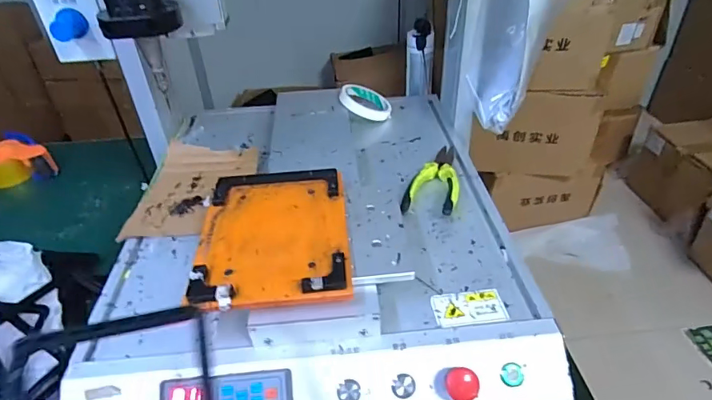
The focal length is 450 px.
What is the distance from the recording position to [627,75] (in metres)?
1.84

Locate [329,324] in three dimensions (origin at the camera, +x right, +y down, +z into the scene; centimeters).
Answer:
(-2.5, 11.7, 42.6)

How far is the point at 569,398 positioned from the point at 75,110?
88.29 inches

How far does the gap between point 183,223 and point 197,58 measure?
1.81 meters

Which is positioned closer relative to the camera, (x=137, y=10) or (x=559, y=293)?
(x=137, y=10)

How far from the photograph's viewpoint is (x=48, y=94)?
192.7cm

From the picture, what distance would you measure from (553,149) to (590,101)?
0.20m

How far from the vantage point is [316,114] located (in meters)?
0.73

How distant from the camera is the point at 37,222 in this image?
0.80 m

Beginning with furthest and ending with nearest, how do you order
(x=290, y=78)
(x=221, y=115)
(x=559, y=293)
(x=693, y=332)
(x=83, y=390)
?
(x=290, y=78)
(x=559, y=293)
(x=693, y=332)
(x=221, y=115)
(x=83, y=390)

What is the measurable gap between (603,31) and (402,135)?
38.64 inches

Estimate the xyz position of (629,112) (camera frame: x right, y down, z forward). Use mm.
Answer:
(1200, -385, 1990)

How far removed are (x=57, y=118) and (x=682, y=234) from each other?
2618 millimetres

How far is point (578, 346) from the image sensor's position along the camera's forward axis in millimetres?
1683

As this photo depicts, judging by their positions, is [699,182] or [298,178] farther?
[699,182]

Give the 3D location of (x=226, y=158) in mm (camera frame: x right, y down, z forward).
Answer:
(-188, -61, 658)

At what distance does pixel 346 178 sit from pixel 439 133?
0.23m

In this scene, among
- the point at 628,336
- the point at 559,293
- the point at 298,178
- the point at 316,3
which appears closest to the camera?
the point at 298,178

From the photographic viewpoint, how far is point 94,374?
1.364ft

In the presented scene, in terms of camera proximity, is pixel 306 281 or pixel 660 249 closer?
pixel 306 281

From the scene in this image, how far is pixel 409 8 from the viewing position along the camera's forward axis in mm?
2103

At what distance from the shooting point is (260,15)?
2096 millimetres

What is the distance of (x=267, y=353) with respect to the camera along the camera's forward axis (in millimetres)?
419
